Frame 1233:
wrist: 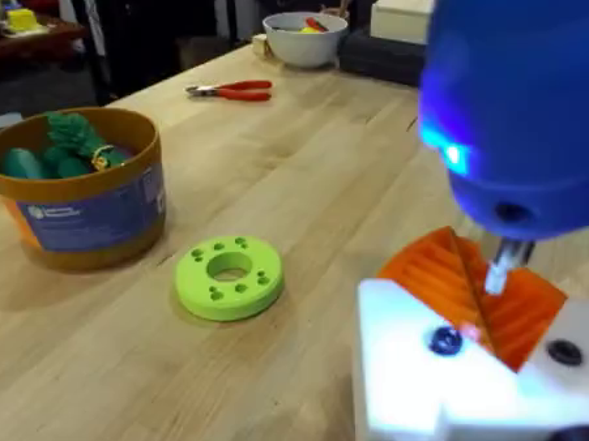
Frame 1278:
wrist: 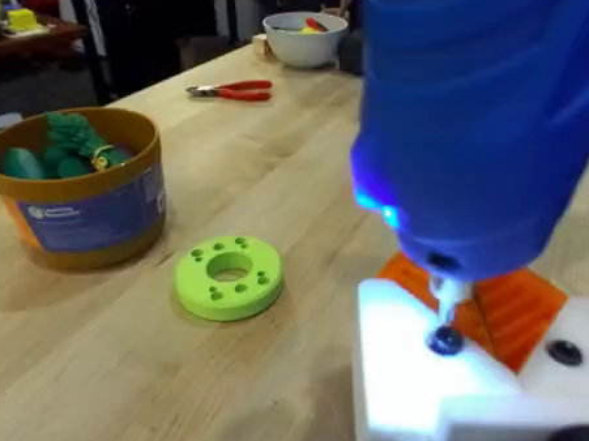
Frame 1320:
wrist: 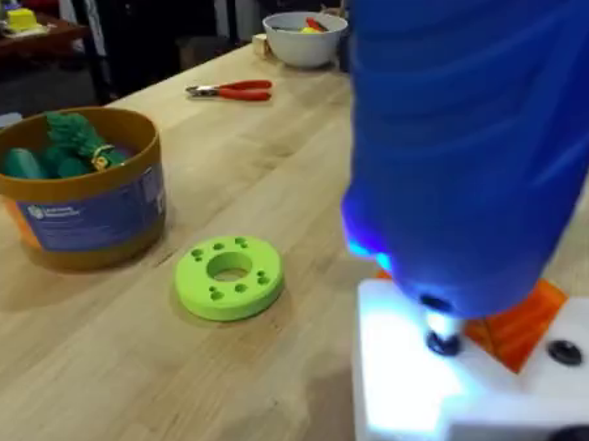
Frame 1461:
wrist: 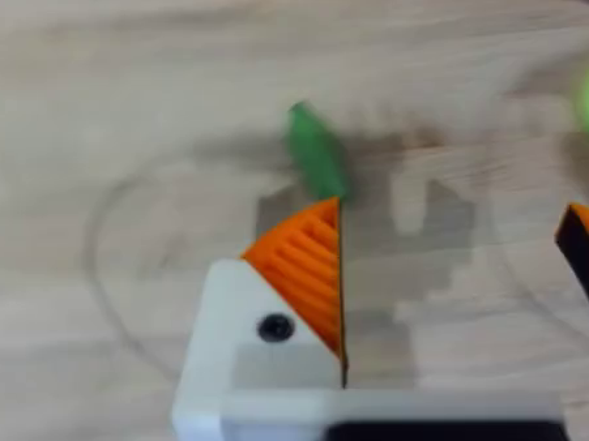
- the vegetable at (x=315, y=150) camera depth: 407 millimeters
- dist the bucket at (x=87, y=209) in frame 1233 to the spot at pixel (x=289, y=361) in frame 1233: 197 millimeters
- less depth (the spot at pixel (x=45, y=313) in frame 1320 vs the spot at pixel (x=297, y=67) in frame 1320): the spot at pixel (x=45, y=313) in frame 1320
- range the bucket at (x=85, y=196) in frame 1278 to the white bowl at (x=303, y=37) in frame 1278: 545 millimeters
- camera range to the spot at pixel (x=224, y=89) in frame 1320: 765 millimeters
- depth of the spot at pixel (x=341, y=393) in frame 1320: 323 millimeters
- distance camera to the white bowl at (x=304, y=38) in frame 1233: 809 millimeters
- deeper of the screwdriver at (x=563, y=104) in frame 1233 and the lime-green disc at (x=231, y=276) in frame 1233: the lime-green disc
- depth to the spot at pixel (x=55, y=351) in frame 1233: 361 millimeters
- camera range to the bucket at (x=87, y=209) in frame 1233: 387 millimeters
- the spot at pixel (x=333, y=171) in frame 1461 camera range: 404 millimeters
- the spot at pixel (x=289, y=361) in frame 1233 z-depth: 346 millimeters
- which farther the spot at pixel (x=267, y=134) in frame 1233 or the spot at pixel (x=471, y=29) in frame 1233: the spot at pixel (x=267, y=134) in frame 1233
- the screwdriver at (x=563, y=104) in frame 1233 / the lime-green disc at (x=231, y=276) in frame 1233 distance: 371 millimeters
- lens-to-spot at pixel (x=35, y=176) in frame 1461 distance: 419 millimeters
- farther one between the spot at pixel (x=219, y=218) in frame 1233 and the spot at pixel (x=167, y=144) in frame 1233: the spot at pixel (x=167, y=144) in frame 1233
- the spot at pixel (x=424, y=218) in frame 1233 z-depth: 487 millimeters
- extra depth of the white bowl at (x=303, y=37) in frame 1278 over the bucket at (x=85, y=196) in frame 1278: 427 millimeters
